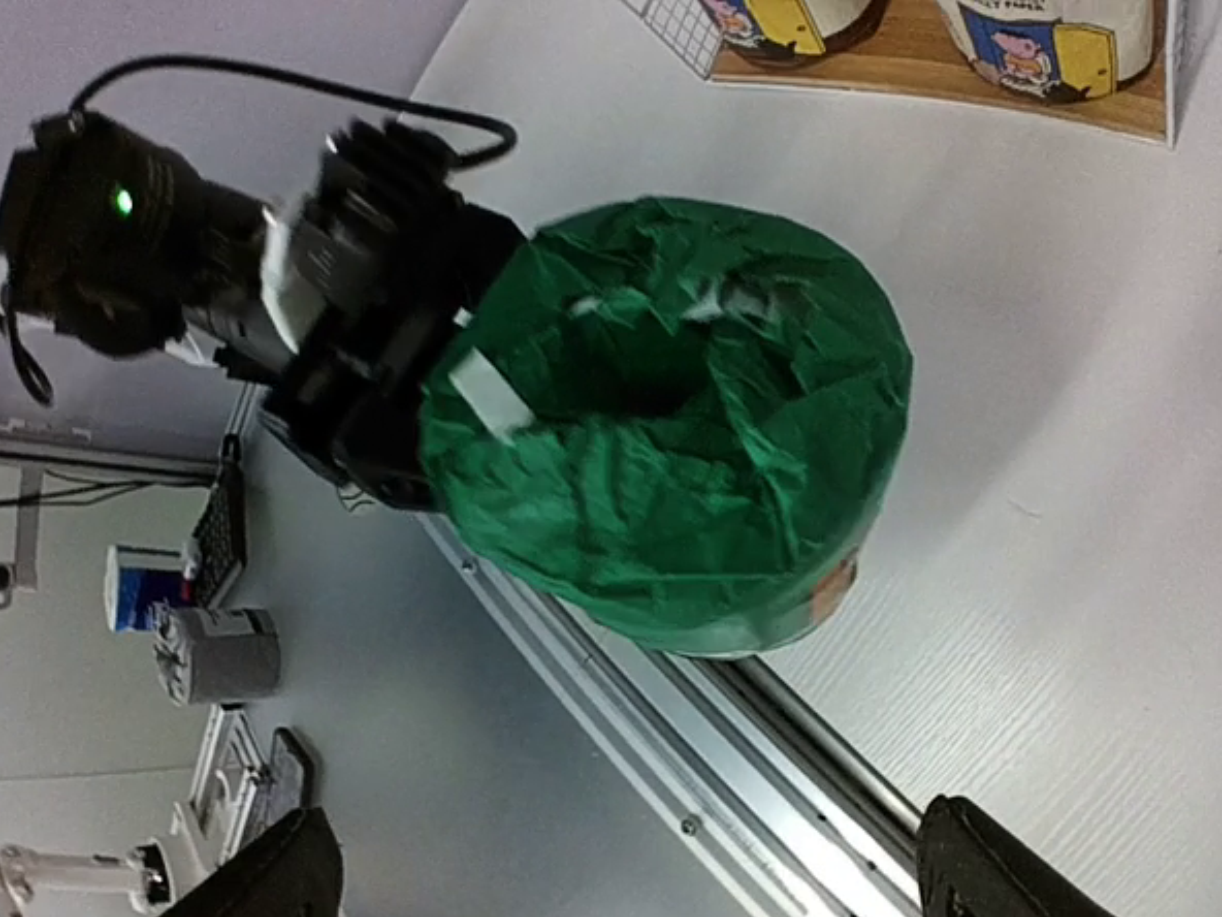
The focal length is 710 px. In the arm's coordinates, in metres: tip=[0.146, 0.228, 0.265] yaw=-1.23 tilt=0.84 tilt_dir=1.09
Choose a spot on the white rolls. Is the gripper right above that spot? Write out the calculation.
White rolls: at (1016, 40)
Spot straight below the gripper: (968, 651)
Offset right in the image ≈ 0.073 m
Offset up in the image ≈ 0.268 m
Image right, in the arm's axes = (cos(yaw), sin(yaw)) = (cos(-1.23), sin(-1.23)) = (0.334, -0.942)
Image up, in the arm's axes = (-sin(yaw), cos(yaw)) = (0.942, 0.334)
Move = offset right · image right + offset up · image up = 0.073 · (0.334, -0.942) + 0.268 · (0.942, 0.334) = (0.277, 0.021) m
Target = tip + move = (0.146, 0.228) + (0.277, 0.021) = (0.423, 0.249) m
Distance to move = √(0.277² + 0.021²) = 0.278 m
Lined up (within 0.02 m)? 0.278 ≥ 0.02, so no
